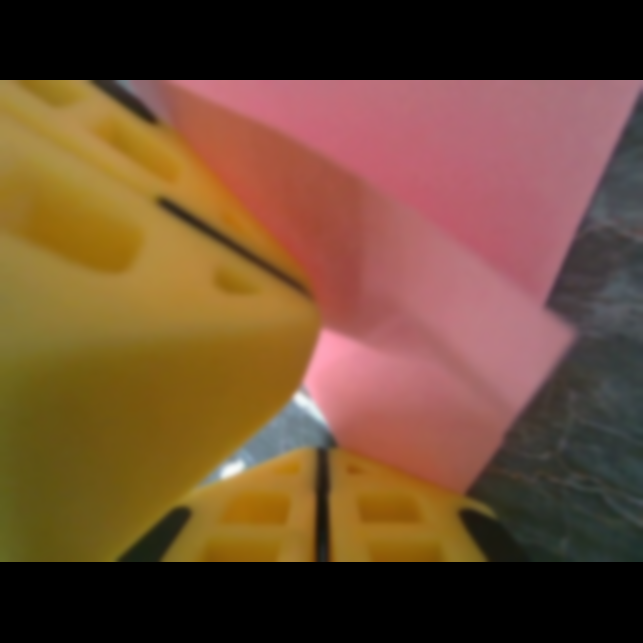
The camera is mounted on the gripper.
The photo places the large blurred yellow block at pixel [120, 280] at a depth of 2.6 centimetres.
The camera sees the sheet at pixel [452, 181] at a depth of 5.7 centimetres.
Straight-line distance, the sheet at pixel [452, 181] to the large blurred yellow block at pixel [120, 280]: 4.8 centimetres.
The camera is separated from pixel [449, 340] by 6.4 centimetres.
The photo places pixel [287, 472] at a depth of 7.8 centimetres.
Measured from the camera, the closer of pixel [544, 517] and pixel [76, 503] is pixel [76, 503].
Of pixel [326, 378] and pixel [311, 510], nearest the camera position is pixel [311, 510].
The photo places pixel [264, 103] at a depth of 7.5 centimetres.
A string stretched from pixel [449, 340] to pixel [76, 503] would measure 5.3 centimetres.
